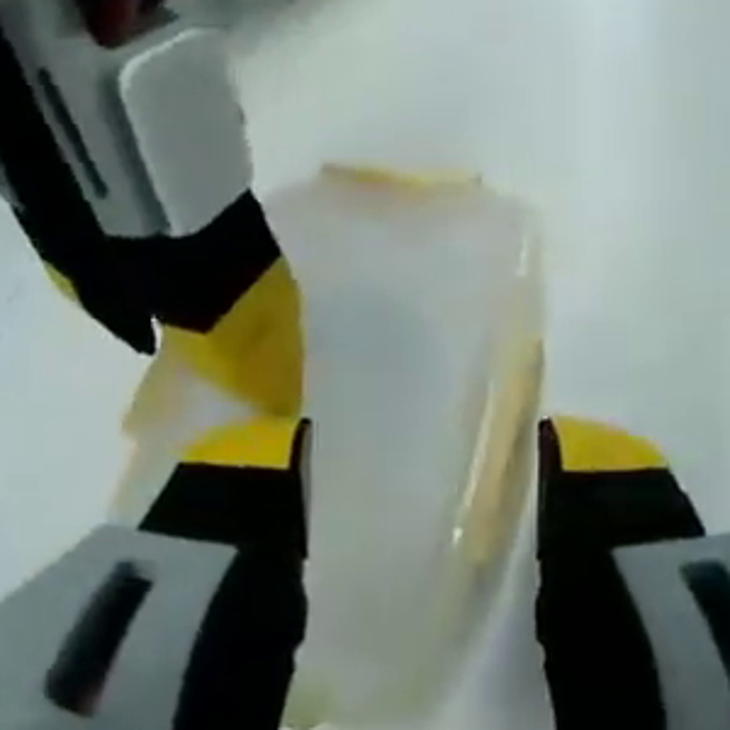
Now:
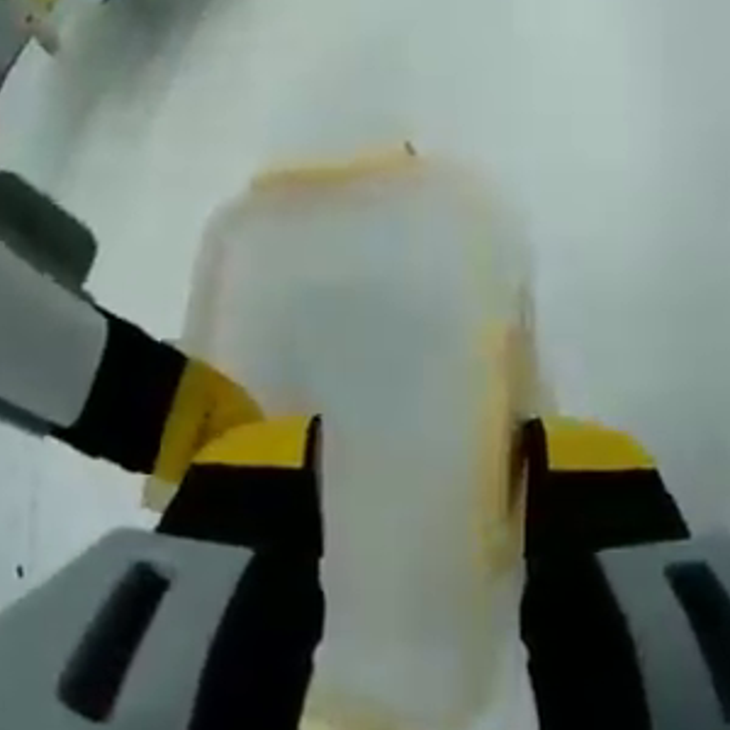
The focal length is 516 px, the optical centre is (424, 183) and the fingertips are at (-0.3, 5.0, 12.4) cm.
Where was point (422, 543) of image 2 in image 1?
[396, 553]
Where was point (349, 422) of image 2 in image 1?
[340, 428]
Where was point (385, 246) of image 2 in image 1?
[429, 261]
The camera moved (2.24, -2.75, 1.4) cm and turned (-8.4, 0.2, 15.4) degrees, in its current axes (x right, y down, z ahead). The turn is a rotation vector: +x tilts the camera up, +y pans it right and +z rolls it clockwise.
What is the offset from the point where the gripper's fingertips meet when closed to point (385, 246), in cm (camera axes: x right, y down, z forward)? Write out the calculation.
Match in image 1: (429, 261)
Lens distortion: small
Corrected for the turn = (429, 261) rotated by (8.4, -0.2, -15.4) degrees = (437, 182)
Parallax in y = 182 - 246 = -64 px
Pixels from centre = 182 - 183 = -1 px
Depth = (focal length * move down - pixels from centre * move ahead) / parallax = (516 * (-2.75) - (-1) * 1.4) / (-64) = (-1419 - (-1.4)) / (-64) = -1417.6 / (-64) = 22.1 cm
Right of the camera = (x - centre x) * depth / focal length = (385 - 424) * 22.1 / 516 = -1.7 cm
Down from the camera = (y - centre y) * depth / focal length = (246 - 183) * 22.1 / 516 = 2.7 cm
From the fingertips = (right, down, depth) - fingertips = (-1.7, 2.7, 22.1) - (-0.3, 5.0, 12.4) = (-1.4, -2.3, 9.7) cm
Would closing now pinch that exact spot? no
